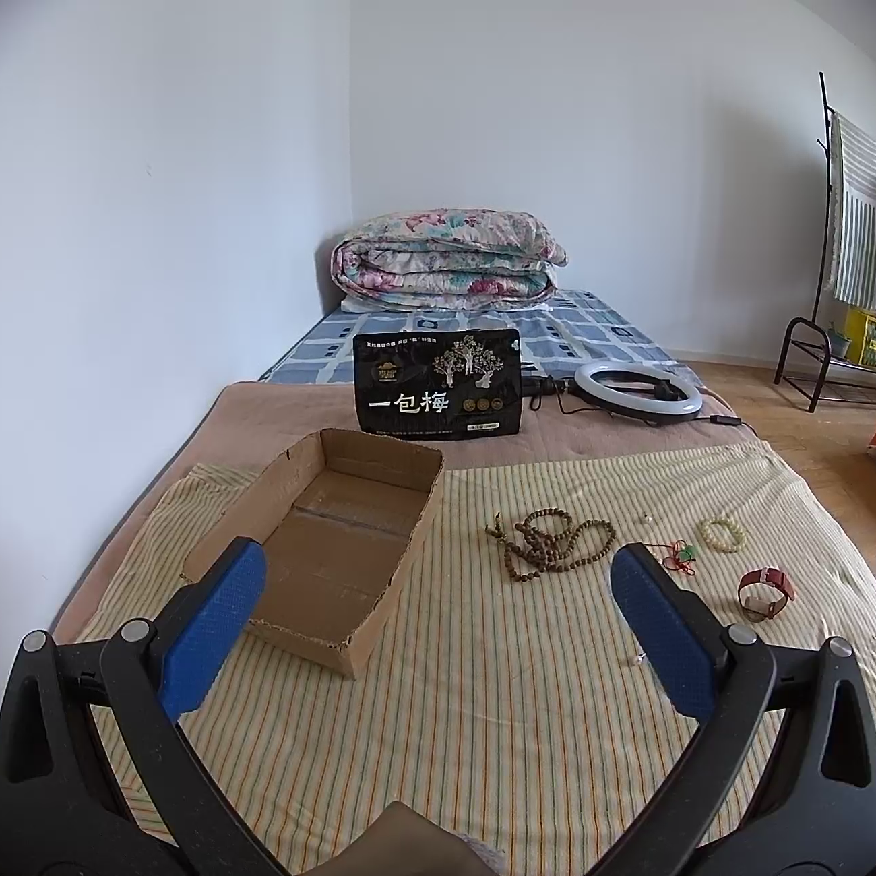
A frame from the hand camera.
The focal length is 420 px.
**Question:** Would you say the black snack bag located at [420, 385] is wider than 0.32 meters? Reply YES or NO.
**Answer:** NO

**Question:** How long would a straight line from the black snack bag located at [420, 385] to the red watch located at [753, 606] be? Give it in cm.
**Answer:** 50.5

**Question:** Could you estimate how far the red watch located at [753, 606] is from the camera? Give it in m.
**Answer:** 0.295

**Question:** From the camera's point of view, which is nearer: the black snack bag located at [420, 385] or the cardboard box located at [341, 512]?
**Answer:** cardboard box

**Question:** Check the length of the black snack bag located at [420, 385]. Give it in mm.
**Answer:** 234

